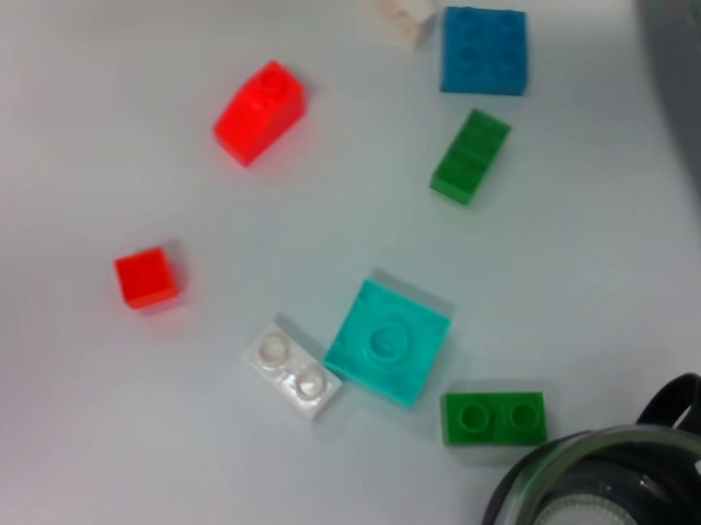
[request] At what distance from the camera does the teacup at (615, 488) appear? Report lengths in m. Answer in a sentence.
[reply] From the lens, the teacup at (615, 488) is about 0.210 m away.
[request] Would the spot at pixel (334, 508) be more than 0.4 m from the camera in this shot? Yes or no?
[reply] no
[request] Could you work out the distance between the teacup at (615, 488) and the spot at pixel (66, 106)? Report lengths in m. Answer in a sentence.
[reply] Taking depth into account, the teacup at (615, 488) and the spot at pixel (66, 106) are 0.236 m apart.
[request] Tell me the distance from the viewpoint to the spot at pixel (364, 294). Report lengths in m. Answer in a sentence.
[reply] The depth at the spot at pixel (364, 294) is 0.229 m.
